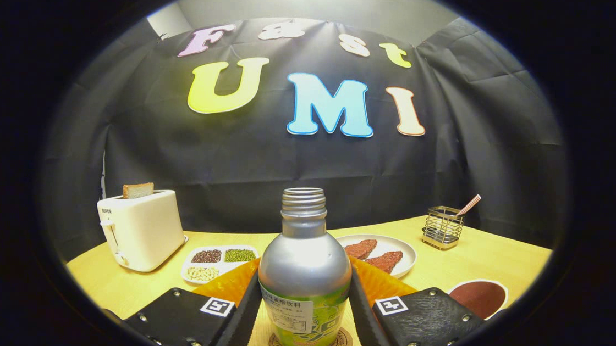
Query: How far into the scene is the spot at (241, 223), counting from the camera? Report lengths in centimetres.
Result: 50.7 centimetres, roughly.
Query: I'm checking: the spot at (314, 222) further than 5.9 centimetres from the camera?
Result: Yes.
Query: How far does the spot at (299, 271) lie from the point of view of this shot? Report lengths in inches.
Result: Close to 3.3 inches.
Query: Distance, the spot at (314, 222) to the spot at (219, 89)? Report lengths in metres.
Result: Around 0.647 metres.
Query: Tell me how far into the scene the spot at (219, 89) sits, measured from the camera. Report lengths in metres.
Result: I'd say 0.519 metres.
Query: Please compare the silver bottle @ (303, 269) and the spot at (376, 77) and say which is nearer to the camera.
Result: The silver bottle @ (303, 269) is closer to the camera.
